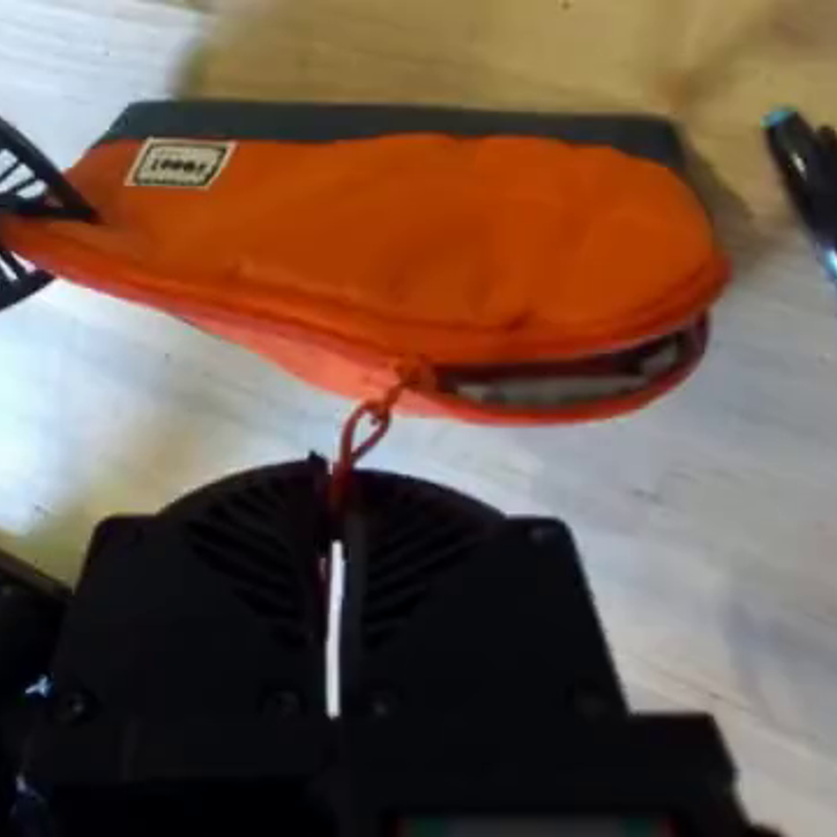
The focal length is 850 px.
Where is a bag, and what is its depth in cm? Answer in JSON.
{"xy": [466, 256], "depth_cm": 22.0}
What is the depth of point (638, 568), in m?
0.30
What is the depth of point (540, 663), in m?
0.12
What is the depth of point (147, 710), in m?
0.11
